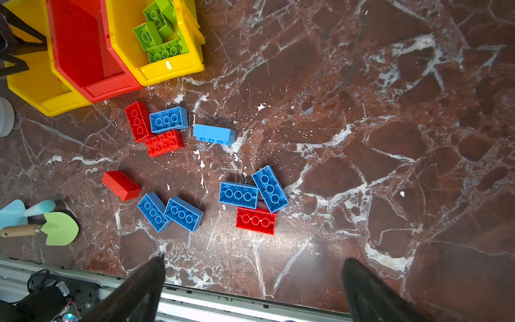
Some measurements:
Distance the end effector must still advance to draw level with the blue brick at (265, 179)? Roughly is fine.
approx. 19 centimetres
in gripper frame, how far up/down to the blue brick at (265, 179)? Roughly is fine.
7 centimetres down
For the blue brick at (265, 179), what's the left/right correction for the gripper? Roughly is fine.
3 centimetres to the right
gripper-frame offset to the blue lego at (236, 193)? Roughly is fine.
2 centimetres to the left, 9 centimetres down and 18 centimetres forward
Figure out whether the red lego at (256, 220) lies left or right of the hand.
right
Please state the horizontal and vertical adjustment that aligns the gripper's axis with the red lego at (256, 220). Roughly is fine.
1 centimetre to the right and 12 centimetres down
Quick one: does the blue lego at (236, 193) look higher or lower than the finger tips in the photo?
higher
